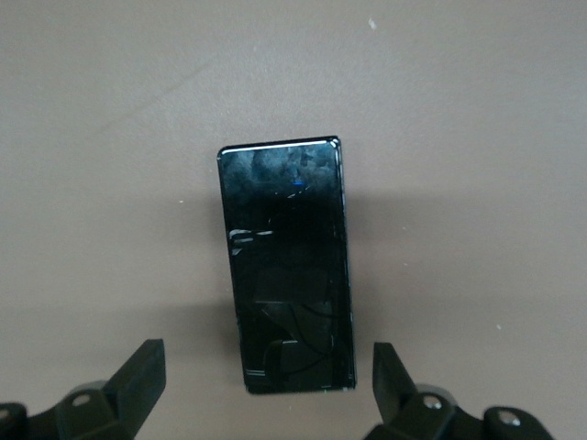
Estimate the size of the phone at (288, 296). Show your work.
Actual size ≈ 14.8 cm
Endpoints: (278, 142), (295, 391)
Size in the image = √((295 − 278)² + (391 − 142)²) = 250 px
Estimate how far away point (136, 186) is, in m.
0.213
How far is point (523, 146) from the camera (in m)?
0.207
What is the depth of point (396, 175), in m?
0.210
